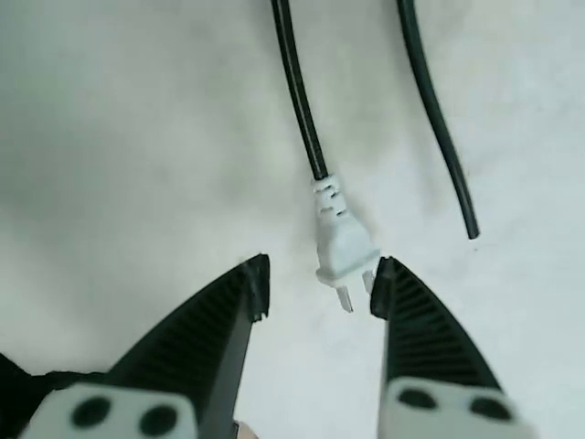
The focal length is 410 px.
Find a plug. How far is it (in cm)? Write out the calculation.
Location: (348, 253)
Endpoints: (317, 245), (371, 242)
Span in pixels = √((371 - 317)² + (245 - 242)²) = 54 px
Actual span ≈ 1.9 cm
Depth = focal length × actual span / span in pixels = 410 × 1.9 / 54 = 14.4 cm
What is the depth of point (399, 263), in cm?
12.6
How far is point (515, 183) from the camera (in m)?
0.140
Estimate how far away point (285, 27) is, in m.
0.116
